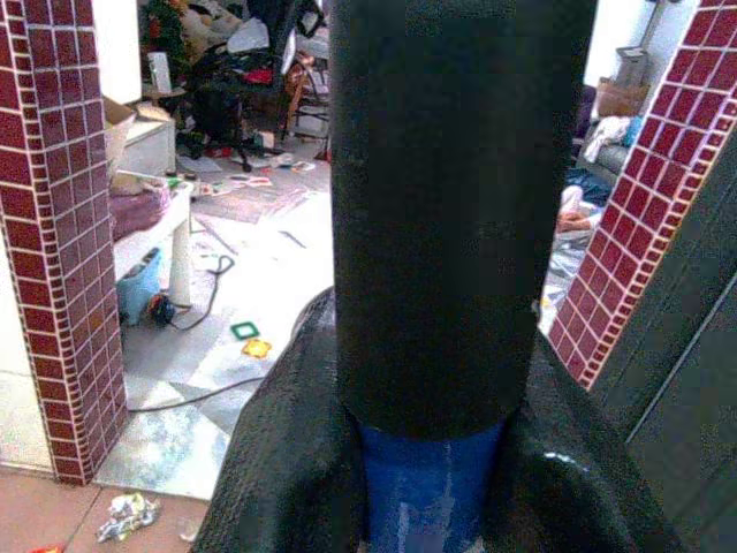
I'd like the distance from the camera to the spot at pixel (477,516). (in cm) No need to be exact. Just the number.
7
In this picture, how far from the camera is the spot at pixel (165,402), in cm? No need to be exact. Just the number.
113
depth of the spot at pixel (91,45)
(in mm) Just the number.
685
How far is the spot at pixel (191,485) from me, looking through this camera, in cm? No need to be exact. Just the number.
96
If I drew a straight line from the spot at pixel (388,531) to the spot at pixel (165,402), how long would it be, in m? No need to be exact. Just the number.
1.21
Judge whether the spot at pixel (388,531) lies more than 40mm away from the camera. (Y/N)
Y
